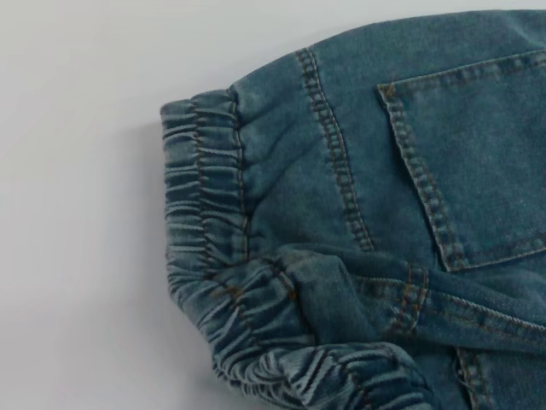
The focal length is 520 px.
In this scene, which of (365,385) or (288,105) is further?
(288,105)

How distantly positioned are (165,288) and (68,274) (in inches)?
2.13

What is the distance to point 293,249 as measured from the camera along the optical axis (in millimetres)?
296

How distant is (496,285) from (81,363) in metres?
0.228

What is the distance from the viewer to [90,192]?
1.031 ft

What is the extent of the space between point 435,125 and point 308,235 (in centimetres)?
11.0

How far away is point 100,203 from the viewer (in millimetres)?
312

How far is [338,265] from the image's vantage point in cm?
28.5

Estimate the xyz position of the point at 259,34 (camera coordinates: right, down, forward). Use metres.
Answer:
(-0.005, -0.121, 0.364)

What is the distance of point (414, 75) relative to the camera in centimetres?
34.2

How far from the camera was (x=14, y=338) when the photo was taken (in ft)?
0.913

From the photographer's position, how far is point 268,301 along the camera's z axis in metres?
0.275

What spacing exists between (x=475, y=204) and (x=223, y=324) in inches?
6.46

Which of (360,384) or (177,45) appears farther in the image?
(177,45)

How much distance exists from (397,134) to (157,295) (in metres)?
0.175

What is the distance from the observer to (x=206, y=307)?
27.9 cm

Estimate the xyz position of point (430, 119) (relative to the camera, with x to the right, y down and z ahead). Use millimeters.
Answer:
(103, -56, 331)

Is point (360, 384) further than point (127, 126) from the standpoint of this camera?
No

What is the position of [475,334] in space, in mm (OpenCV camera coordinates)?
(111, 67, 280)

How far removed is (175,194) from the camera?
30.9 cm

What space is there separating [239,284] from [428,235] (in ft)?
0.372
